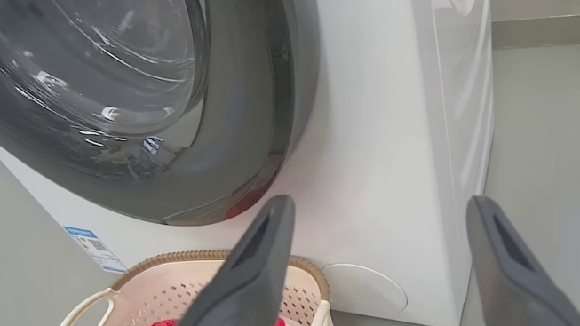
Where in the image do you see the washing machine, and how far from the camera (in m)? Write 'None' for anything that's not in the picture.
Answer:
[411, 112], 0.292 m
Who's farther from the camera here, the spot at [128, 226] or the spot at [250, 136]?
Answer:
the spot at [128, 226]
